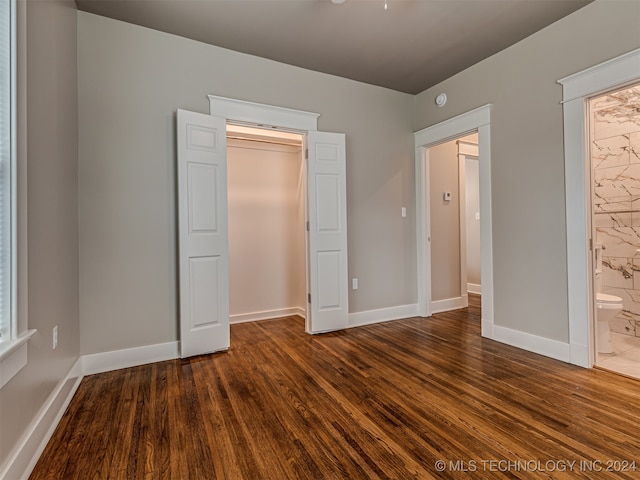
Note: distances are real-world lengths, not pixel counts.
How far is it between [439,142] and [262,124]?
6.66 feet

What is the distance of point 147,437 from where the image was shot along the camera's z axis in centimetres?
169

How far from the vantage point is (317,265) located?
341 cm

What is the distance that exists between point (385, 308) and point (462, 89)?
8.41ft

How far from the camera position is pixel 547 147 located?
2717mm

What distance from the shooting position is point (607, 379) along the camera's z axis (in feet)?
7.46

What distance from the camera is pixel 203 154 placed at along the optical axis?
2840 millimetres

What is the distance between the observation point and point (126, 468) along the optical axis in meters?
1.46

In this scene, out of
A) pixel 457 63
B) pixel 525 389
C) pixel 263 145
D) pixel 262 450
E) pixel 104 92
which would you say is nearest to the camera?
pixel 262 450

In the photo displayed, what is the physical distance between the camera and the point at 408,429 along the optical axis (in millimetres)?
1727

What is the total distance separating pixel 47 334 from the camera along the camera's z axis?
175 cm

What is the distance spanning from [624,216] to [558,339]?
1818mm

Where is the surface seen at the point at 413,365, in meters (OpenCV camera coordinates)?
(0.74, 0.99, 2.58)

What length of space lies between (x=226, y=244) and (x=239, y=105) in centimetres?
132

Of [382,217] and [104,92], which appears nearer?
[104,92]

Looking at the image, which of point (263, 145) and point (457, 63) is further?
point (263, 145)

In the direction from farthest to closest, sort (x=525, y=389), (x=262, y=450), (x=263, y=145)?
1. (x=263, y=145)
2. (x=525, y=389)
3. (x=262, y=450)

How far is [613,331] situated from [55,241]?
4.99 meters

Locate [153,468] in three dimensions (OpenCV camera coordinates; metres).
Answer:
(-0.74, 1.02, 1.46)

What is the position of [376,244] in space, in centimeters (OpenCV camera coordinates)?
(67, 5, 387)

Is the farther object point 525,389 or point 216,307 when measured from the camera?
point 216,307

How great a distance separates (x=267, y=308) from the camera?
13.6 ft

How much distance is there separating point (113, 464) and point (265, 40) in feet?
10.4
